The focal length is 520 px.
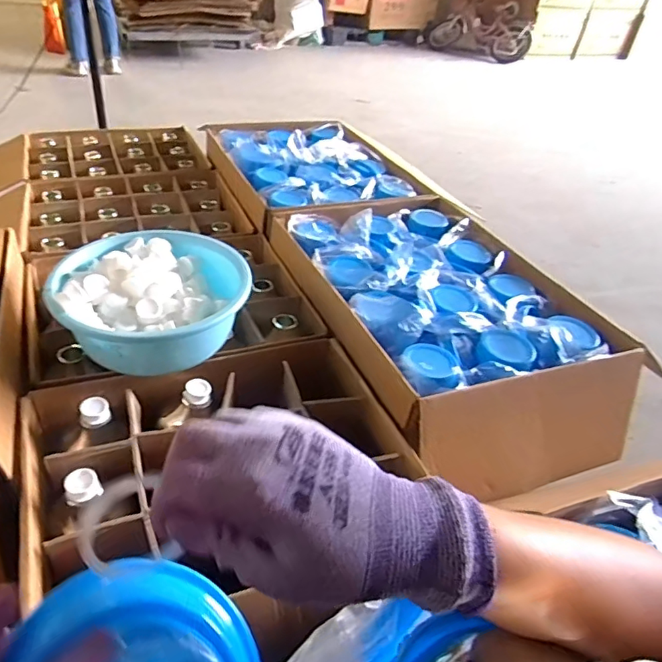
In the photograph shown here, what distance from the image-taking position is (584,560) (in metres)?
0.31

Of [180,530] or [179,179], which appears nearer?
[180,530]

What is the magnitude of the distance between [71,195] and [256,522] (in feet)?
5.07

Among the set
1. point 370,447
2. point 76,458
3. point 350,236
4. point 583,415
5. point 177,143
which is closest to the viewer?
point 76,458

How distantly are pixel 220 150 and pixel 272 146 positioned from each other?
0.672 feet

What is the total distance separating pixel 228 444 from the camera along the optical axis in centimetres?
25.7

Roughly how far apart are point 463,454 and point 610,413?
36.7 centimetres

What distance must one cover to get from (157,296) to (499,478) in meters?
0.71

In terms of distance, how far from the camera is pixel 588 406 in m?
1.05

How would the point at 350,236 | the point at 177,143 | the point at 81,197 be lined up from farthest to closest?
the point at 177,143, the point at 81,197, the point at 350,236

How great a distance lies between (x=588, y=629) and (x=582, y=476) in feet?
2.96

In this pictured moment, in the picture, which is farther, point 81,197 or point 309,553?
point 81,197

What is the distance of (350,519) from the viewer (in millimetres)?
244

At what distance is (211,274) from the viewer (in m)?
1.06

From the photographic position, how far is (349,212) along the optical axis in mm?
1507

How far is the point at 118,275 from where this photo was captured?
0.94m

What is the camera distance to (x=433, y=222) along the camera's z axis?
143.9cm

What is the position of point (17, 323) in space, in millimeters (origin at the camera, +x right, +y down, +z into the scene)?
(-627, -15, 975)

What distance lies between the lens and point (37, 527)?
27.40 inches

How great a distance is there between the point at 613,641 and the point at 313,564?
0.566 ft

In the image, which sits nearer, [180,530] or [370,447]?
[180,530]

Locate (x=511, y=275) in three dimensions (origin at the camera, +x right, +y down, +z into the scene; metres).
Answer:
(0.410, -0.128, 1.245)

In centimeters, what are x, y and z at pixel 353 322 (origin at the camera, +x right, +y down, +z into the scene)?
(4.1, -1.7, 101.9)
